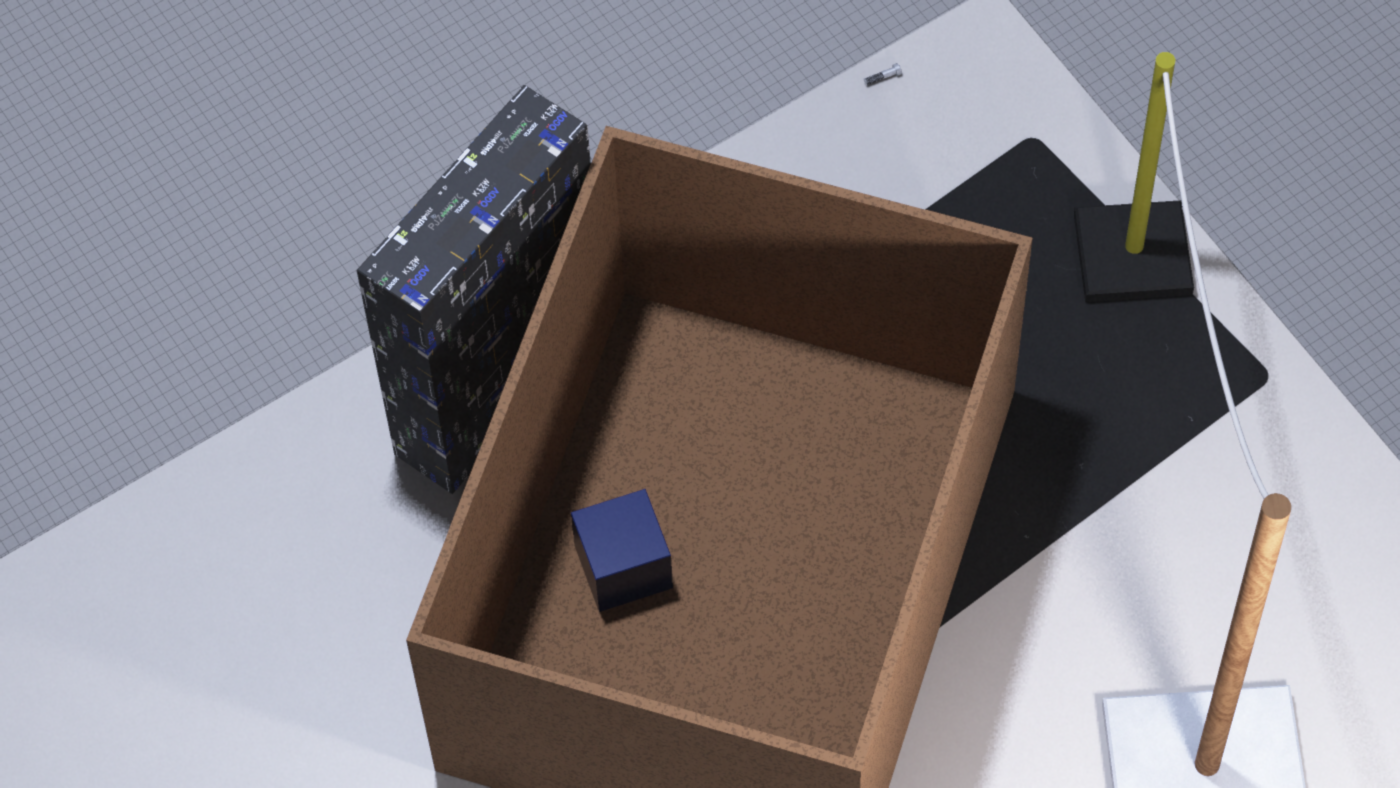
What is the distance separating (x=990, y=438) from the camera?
8.440 feet

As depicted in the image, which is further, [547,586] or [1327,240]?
[1327,240]

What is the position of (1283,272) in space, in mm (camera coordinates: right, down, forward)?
(569, -119, 3614)

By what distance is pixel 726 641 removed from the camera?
8.445 feet

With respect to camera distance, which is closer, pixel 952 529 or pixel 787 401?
pixel 952 529

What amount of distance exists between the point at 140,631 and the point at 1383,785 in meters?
0.865

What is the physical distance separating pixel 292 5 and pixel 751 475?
51.80 inches

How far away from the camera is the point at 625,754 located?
239.6 centimetres

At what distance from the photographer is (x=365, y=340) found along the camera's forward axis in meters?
3.599

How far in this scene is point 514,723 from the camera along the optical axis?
7.906 feet

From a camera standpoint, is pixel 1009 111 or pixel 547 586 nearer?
pixel 547 586

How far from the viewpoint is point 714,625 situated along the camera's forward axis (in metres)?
2.580

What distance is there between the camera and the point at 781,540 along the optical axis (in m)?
2.610

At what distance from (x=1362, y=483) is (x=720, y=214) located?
0.497m

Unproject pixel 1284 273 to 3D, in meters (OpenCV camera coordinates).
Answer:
(0.570, -0.118, 3.614)

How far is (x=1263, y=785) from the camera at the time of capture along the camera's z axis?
2504 mm

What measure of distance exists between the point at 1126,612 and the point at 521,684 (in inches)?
18.70
